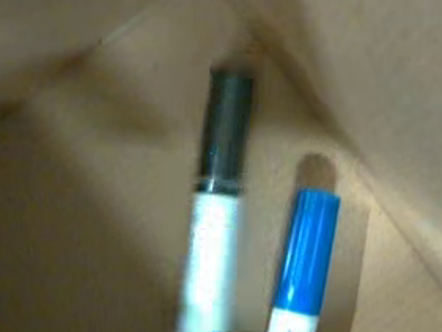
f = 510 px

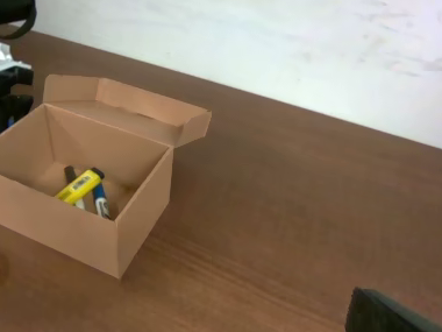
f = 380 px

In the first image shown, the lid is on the right.
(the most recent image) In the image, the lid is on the left.
